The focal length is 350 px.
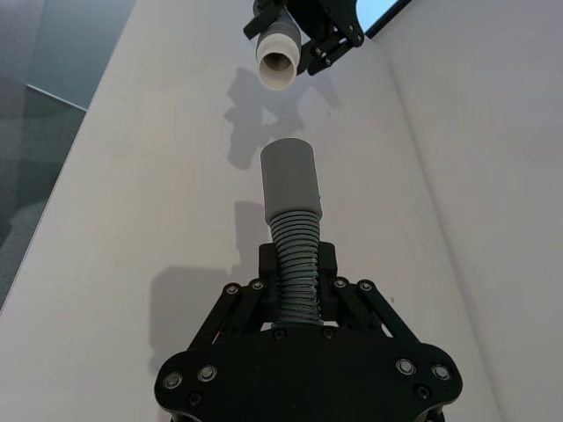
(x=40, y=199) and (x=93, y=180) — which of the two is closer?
(x=93, y=180)

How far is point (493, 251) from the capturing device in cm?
46.2

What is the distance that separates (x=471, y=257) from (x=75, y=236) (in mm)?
485

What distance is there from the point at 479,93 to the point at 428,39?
0.23 metres

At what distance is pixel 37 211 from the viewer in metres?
0.79

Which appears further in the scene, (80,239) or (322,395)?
(80,239)

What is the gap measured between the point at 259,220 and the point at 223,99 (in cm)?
13.8

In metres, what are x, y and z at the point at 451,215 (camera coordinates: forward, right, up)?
(0.535, 0.262, -0.008)

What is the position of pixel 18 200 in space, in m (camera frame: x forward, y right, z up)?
(0.771, -0.596, 0.022)

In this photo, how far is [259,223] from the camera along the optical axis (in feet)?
0.97

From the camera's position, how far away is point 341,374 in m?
0.10

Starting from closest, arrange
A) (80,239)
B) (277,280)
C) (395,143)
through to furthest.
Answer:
(277,280), (80,239), (395,143)

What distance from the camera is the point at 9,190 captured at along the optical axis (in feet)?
2.52

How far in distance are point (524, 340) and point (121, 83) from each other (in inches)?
20.16

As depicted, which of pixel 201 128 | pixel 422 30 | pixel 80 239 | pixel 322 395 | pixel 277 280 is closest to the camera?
pixel 322 395

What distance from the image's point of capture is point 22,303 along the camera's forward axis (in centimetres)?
17.2

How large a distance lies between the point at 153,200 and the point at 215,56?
207 millimetres

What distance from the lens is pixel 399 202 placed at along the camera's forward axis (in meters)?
0.44

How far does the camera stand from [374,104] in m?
0.53

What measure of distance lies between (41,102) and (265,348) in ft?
3.44

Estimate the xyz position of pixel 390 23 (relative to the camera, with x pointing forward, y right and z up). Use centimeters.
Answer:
(82.5, 25.7, 45.2)

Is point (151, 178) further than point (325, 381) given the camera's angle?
Yes

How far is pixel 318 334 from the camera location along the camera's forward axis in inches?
4.63
